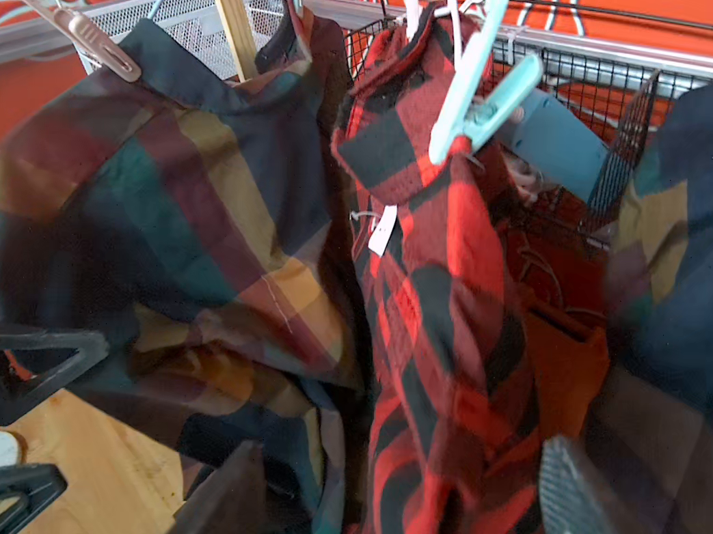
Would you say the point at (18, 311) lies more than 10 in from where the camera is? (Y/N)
Y

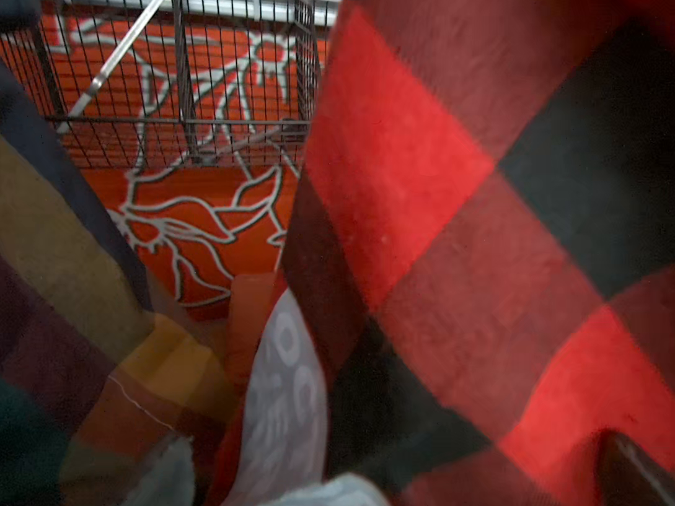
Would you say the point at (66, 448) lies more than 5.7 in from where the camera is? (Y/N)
Y

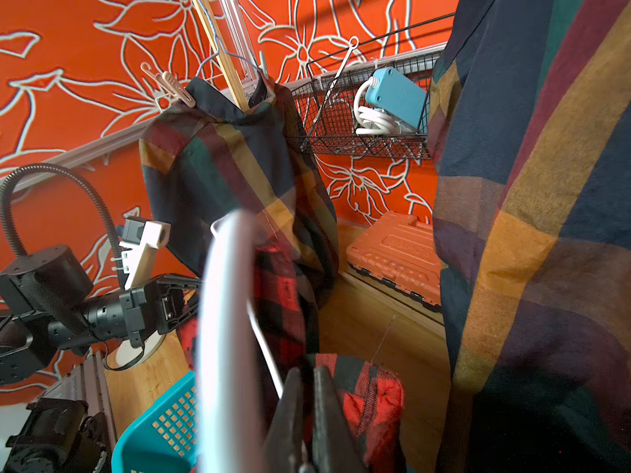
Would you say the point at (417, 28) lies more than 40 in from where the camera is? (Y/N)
N

